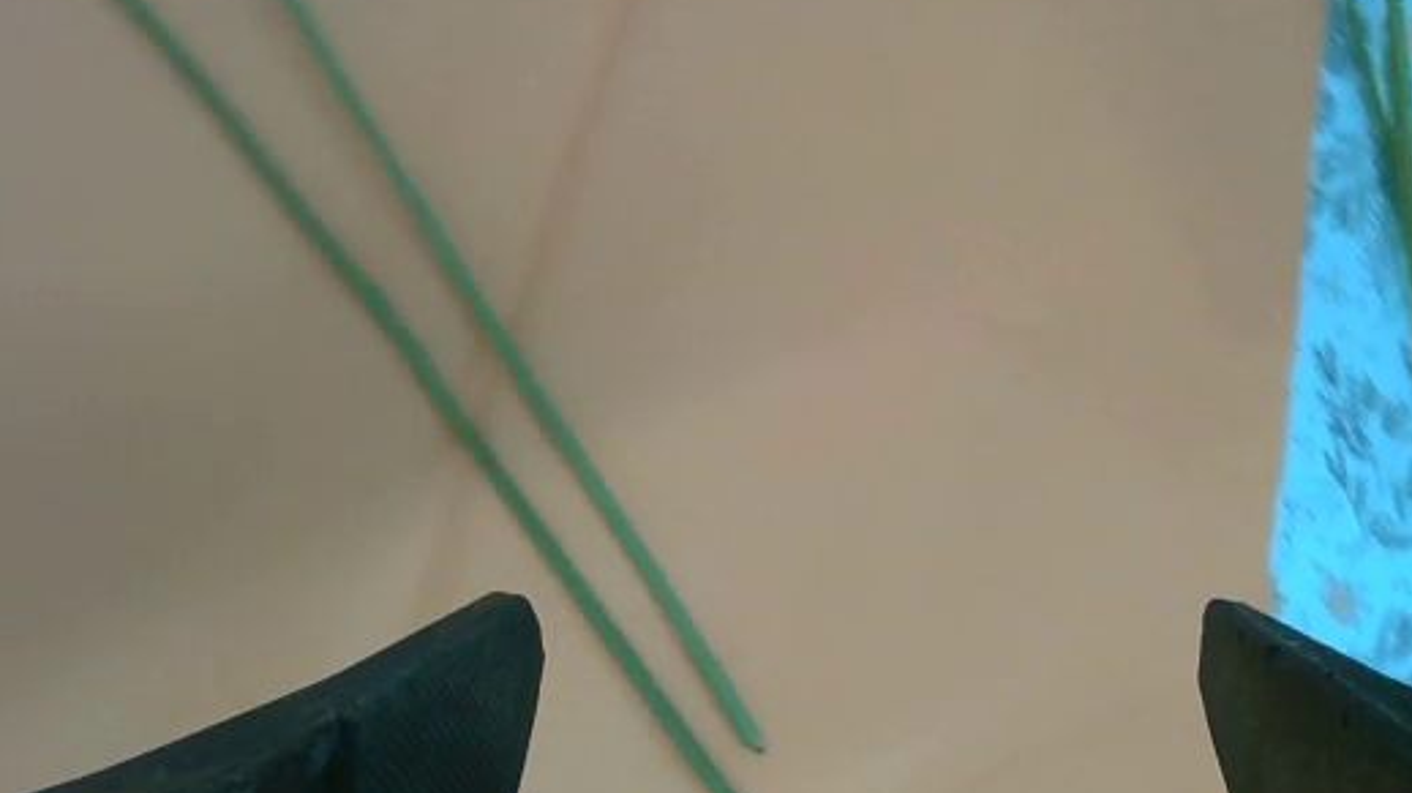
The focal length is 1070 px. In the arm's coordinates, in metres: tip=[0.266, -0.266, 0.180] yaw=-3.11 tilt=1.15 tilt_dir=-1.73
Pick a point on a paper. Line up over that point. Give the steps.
Paper: pixel (870, 162)
Where the gripper would land: (644, 684)
Gap right in the image ~ 0.067 m
Gap up in the image ~ 0.174 m
Image right, in the arm's axes = (cos(yaw), sin(yaw)) = (cos(-3.11), sin(-3.11)) = (-1.000, -0.032)
Image up, in the arm's axes = (-sin(yaw), cos(yaw)) = (0.032, -1.000)
Move = gap right * image right + gap up * image up = 0.067 * (-1.000, -0.032) + 0.174 * (0.032, -1.000) = (-0.061, -0.176) m
New position = tip + move = (0.266, -0.266) + (-0.061, -0.176) = (0.205, -0.442) m
Length of the move = sqrt((-0.061)**2 + (-0.176)**2) = 0.186 m
Already lined up (within 0.02 m)? 0.186 >= 0.02, so no
